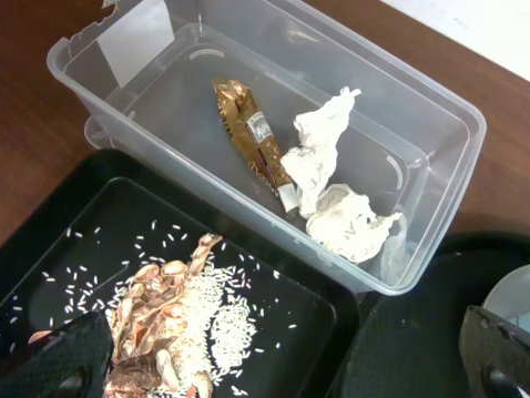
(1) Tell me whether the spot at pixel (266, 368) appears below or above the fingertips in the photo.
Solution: The spot at pixel (266, 368) appears below the fingertips in the photo.
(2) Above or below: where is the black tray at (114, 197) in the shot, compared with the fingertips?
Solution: In the shot, the black tray at (114, 197) is above the fingertips.
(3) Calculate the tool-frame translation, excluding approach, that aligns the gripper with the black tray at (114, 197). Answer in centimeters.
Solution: It's 16.2 centimeters left and 7.3 centimeters down.
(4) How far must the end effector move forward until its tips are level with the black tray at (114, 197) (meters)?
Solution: I'd say 0.230 meters.
